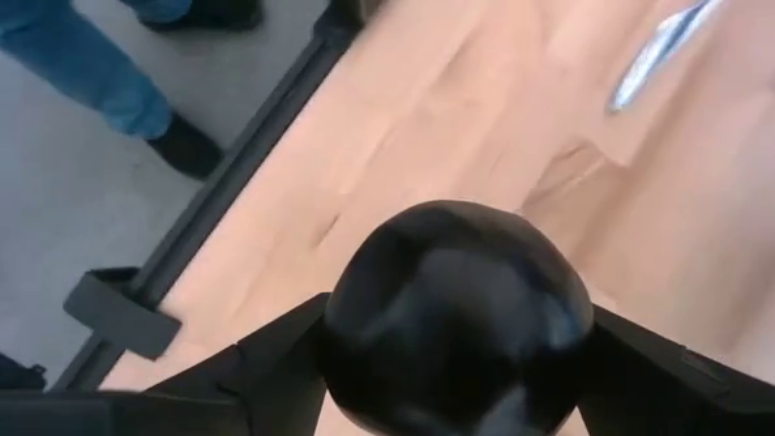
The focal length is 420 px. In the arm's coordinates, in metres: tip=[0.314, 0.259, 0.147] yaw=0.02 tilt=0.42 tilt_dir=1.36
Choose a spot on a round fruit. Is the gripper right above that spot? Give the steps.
Round fruit: pixel (454, 330)
Where the gripper would land: (455, 309)
Offset right in the image ≈ -0.007 m
Offset up in the image ≈ 0.000 m
Image right, in the arm's axes = (cos(yaw), sin(yaw)) = (cos(0.02), sin(0.02)) = (1.000, 0.020)
Image up, in the arm's axes = (-sin(yaw), cos(yaw)) = (-0.020, 1.000)
Move = offset right × image right + offset up × image up = -0.007 × (1.000, 0.020) + 0.000 × (-0.020, 1.000) = (-0.007, 0.000) m
Target = tip + move = (0.314, 0.259) + (-0.007, 0.000) = (0.307, 0.259) m
Distance to move = √((-0.007)² + 0.000²) = 0.007 m
Lined up (within 0.02 m)? 0.007 < 0.02, so yes
